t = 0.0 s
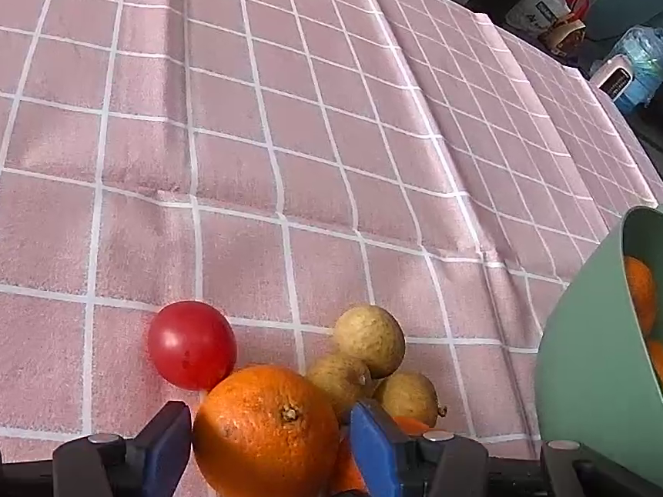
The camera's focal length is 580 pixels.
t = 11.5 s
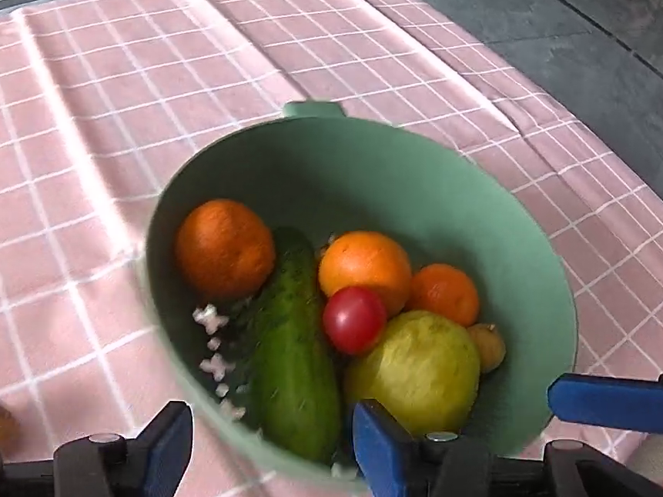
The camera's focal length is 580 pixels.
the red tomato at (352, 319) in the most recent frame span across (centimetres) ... 2.8
